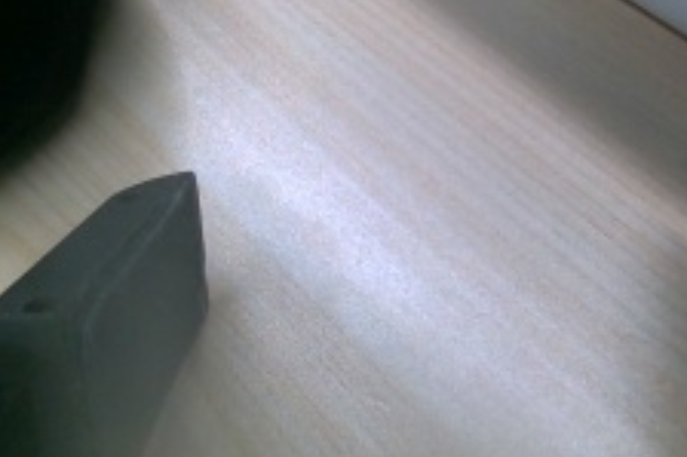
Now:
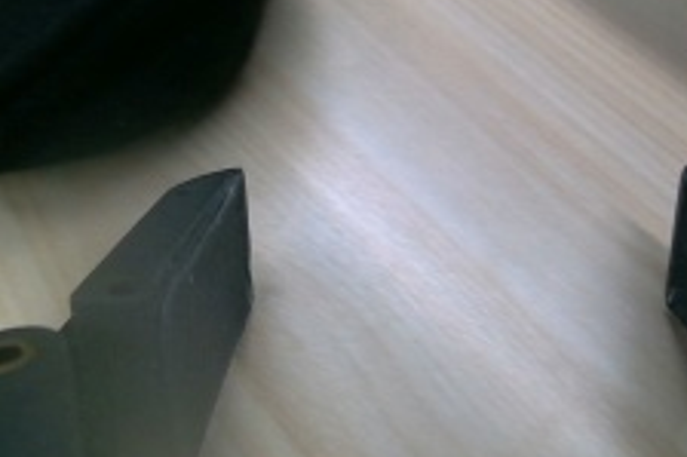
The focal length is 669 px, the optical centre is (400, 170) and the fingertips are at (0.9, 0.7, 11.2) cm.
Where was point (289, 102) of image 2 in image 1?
[126, 132]
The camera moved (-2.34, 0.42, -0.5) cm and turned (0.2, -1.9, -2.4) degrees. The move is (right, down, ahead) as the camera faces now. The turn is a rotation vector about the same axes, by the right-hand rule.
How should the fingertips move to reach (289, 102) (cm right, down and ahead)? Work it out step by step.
In image 1: (126, 132)
Lens distortion: small
Without the rotation = (126, 132) rotated by (-0.2, 1.9, 2.4) degrees = (153, 124)
Parallax in x = 153 - 289 = -136 px
Pixels from centre = 153 - 400 = -247 px
Depth = (focal length · move right - pixels from centre · move ahead) / parallax = (669 · (-2.34) - (-247) · (-0.5)) / (-136) = (-1565.46 - 123.5) / (-136) = -1688.96 / (-136) = 12.4 cm
Right of the camera = (x - centre x) · depth / focal length = (289 - 400) · 12.4 / 669 = -2.1 cm
Down from the camera = (y - centre y) · depth / focal length = (102 - 170) · 12.4 / 669 = -1.3 cm
From the fingertips = (right, down, depth) - fingertips = (-2.1, -1.3, 12.4) - (0.9, 0.7, 11.2) = (-3.0, -2.0, 1.2) cm
If I closed now, would that point be between the fingertips? no
